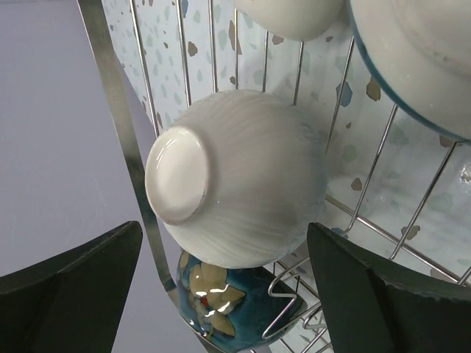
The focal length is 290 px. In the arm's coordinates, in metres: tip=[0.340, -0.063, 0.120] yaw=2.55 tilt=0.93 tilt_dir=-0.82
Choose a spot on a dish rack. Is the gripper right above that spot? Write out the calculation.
Dish rack: pixel (313, 338)
Going straight down, the gripper lands at: (224, 226)
Gap right in the picture: about 0.020 m
Gap up in the picture: about -0.252 m
Picture right, in the arm's axes = (cos(yaw), sin(yaw)) = (cos(2.55), sin(2.55)) = (-0.830, 0.558)
Picture up, in the arm's axes = (-sin(yaw), cos(yaw)) = (-0.558, -0.830)
Move = gap right * picture right + gap up * picture up = 0.020 * (-0.830, 0.558) + (-0.252) * (-0.558, -0.830) = (0.124, 0.220) m
Target = tip + move = (0.340, -0.063) + (0.124, 0.220) = (0.464, 0.157) m
Distance to move = sqrt(0.124^2 + 0.220^2) = 0.253 m
Lined up (within 0.02 m)? 0.253 >= 0.02, so no
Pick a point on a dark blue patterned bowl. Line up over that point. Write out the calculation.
Dark blue patterned bowl: pixel (226, 304)
Going straight down, the gripper lands at: (224, 226)
Gap right in the picture: about -0.005 m
Gap up in the picture: about -0.088 m
Picture right, in the arm's axes = (cos(yaw), sin(yaw)) = (cos(2.55), sin(2.55)) = (-0.830, 0.558)
Picture up, in the arm's axes = (-sin(yaw), cos(yaw)) = (-0.558, -0.830)
Move = gap right * picture right + gap up * picture up = -0.005 * (-0.830, 0.558) + (-0.088) * (-0.558, -0.830) = (0.053, 0.070) m
Target = tip + move = (0.340, -0.063) + (0.053, 0.070) = (0.393, 0.007) m
Distance to move = sqrt(0.053^2 + 0.070^2) = 0.088 m
Lined up to begin with (within 0.02 m)? 0.088 >= 0.02, so no
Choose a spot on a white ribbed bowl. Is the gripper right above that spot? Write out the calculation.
White ribbed bowl: pixel (236, 176)
Going straight down, the gripper lands at: (224, 226)
Gap right in the picture: about -0.003 m
Gap up in the picture: about 0.026 m
Picture right, in the arm's axes = (cos(yaw), sin(yaw)) = (cos(2.55), sin(2.55)) = (-0.830, 0.558)
Picture up, in the arm's axes = (-sin(yaw), cos(yaw)) = (-0.558, -0.830)
Move = gap right * picture right + gap up * picture up = -0.003 * (-0.830, 0.558) + 0.026 * (-0.558, -0.830) = (-0.012, -0.023) m
Target = tip + move = (0.340, -0.063) + (-0.012, -0.023) = (0.328, -0.086) m
Distance to move = sqrt((-0.012)^2 + (-0.023)^2) = 0.026 m
Lined up (within 0.02 m)? 0.026 >= 0.02, so no
